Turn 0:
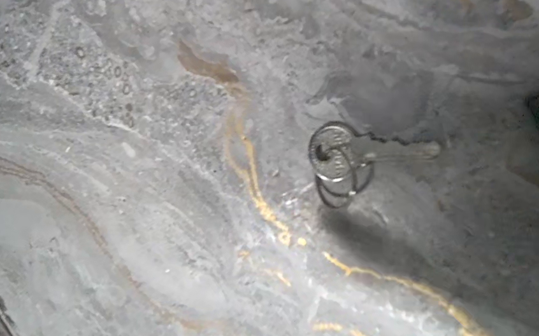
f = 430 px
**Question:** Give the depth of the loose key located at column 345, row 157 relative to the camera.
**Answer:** around 13.0 centimetres

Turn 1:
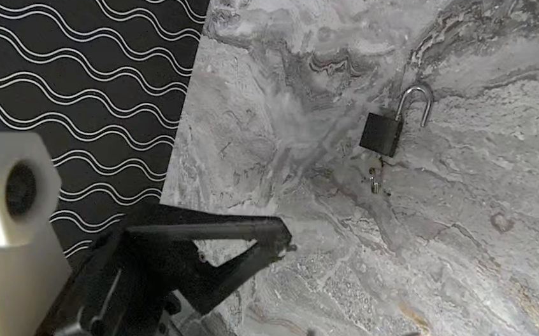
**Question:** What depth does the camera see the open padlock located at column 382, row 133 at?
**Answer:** around 33.6 centimetres

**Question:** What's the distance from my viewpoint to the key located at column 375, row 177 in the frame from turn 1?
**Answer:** around 34.6 centimetres

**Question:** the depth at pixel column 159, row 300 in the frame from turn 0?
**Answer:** around 18.3 centimetres

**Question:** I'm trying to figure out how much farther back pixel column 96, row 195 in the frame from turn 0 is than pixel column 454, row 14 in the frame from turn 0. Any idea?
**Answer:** around 8.2 centimetres

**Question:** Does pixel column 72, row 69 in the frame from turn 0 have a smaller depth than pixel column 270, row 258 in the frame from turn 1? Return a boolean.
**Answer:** true

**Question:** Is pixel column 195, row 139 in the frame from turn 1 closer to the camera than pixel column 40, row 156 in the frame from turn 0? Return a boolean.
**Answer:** false

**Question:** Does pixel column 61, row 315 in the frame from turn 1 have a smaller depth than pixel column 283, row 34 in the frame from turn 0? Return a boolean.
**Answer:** false

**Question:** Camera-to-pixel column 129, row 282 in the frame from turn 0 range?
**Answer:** around 19.0 centimetres

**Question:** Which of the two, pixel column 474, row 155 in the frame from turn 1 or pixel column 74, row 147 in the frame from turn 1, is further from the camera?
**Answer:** pixel column 74, row 147 in the frame from turn 1

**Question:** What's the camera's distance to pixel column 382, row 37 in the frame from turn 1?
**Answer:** around 36.0 centimetres

